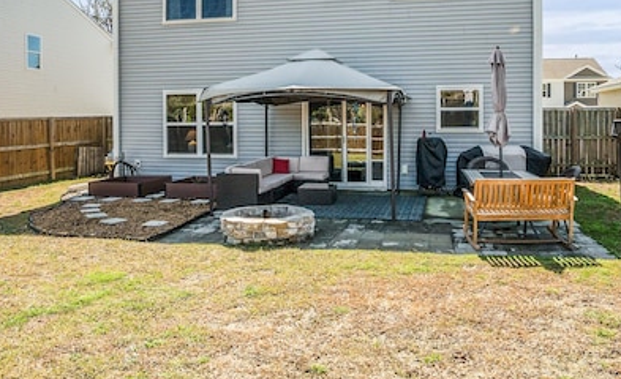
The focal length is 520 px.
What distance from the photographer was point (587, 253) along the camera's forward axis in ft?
19.3

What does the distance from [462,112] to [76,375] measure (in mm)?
8866

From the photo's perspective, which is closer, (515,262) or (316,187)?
(515,262)

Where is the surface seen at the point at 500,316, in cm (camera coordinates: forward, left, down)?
(409, -150, 100)

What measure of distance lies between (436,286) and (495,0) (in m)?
7.46

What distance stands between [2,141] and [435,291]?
11.2 m

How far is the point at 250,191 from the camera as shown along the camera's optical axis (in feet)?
29.0

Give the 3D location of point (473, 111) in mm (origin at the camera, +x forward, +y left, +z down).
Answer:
(10374, -3348, -1613)

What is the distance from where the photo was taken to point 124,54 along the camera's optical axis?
480 inches

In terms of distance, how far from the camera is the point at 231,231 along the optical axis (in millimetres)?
6606

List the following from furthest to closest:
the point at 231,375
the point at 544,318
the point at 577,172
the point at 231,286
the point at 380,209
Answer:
the point at 380,209
the point at 577,172
the point at 231,286
the point at 544,318
the point at 231,375

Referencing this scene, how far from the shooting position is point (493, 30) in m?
10.1

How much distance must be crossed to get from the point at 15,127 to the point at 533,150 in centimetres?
1160

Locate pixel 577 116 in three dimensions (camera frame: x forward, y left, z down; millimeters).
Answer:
(13119, -7010, -1931)

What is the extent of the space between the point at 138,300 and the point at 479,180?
12.7 feet

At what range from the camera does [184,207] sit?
9.31 metres

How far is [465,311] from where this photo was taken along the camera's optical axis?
4.21 meters

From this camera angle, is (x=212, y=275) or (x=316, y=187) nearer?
(x=212, y=275)

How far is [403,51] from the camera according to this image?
34.7ft

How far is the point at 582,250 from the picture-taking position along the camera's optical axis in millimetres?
6047

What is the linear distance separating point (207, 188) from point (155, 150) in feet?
9.76

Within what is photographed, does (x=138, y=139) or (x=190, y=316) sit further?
(x=138, y=139)

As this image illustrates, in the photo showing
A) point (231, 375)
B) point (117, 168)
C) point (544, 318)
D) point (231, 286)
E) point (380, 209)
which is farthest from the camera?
point (117, 168)
